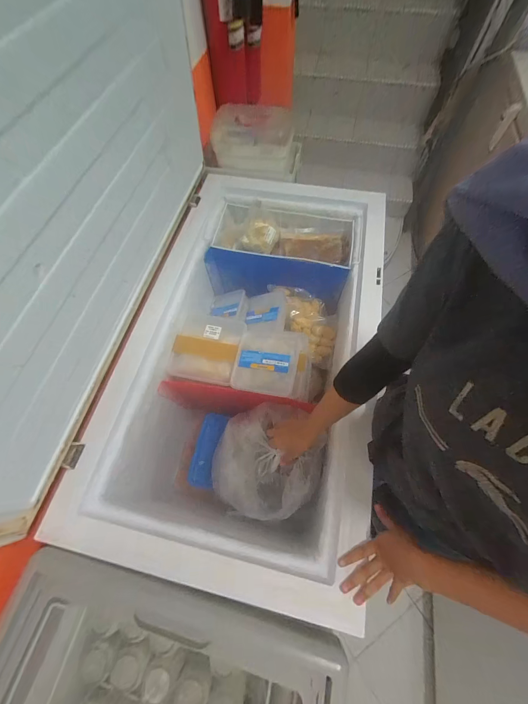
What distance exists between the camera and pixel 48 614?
1.565ft

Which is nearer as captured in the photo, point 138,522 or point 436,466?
point 436,466

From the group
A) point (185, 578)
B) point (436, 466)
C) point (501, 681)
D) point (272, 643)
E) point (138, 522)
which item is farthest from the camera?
point (501, 681)

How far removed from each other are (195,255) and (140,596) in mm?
843

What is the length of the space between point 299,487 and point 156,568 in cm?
31.5

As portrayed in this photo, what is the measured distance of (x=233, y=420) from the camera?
75.2 centimetres

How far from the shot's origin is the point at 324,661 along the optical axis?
42.1 cm

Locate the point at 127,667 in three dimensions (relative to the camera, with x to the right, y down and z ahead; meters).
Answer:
(-0.268, 0.617, 0.528)

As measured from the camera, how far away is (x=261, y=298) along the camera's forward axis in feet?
3.140

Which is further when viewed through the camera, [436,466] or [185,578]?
[185,578]

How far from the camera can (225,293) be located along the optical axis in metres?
0.987

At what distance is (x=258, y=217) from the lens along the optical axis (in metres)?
0.936

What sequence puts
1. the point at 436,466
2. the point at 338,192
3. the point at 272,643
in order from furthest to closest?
1. the point at 338,192
2. the point at 272,643
3. the point at 436,466

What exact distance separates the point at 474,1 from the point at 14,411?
2.466 m

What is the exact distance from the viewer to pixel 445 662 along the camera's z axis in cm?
109.3

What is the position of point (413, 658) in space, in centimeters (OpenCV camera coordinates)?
(61.7, 126.9, 111.6)

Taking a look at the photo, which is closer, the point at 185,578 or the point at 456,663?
the point at 185,578

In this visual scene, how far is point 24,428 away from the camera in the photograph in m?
0.457

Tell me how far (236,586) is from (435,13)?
8.102 ft

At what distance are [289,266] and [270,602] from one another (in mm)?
838

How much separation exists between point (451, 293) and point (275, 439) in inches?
18.39

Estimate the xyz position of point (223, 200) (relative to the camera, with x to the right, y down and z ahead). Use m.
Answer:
(-0.144, -0.539, 0.964)

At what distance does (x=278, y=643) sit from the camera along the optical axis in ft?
1.418
